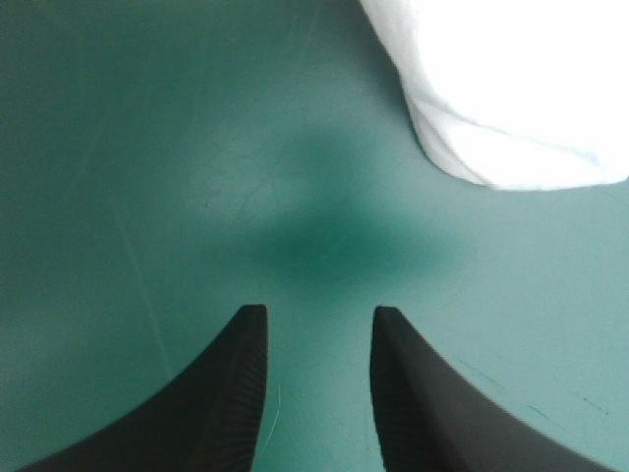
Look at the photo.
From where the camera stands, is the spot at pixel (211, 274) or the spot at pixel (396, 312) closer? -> spot at pixel (396, 312)
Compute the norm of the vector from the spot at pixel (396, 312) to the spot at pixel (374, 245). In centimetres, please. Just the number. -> 6.4
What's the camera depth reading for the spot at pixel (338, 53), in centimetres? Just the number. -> 16.9
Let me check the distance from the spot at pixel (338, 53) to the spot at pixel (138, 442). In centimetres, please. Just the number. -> 13.9
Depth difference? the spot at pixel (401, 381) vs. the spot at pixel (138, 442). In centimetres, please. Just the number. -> 2.4
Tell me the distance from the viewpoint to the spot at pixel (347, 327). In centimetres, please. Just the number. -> 18.4
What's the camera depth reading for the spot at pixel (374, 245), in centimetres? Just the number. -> 17.9
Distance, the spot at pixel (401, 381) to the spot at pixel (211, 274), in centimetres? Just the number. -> 10.9
